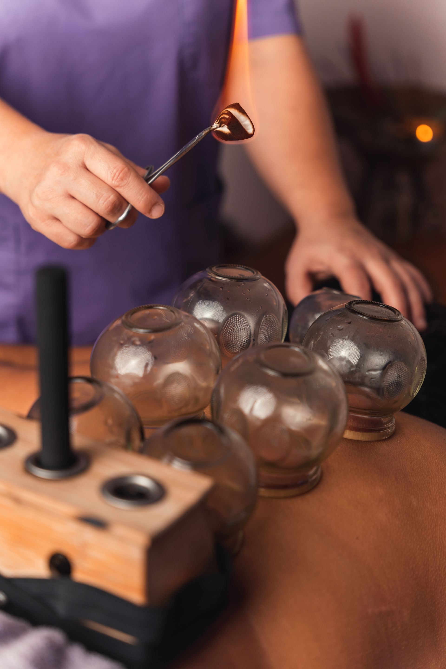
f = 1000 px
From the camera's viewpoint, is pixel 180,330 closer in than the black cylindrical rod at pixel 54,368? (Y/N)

N

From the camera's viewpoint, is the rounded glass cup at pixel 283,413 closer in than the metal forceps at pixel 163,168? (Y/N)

Y

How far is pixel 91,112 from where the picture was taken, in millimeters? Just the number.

1050

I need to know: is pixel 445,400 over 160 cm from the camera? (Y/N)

N

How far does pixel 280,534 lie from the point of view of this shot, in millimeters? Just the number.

627

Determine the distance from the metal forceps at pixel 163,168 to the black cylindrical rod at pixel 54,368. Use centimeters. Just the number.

26.0

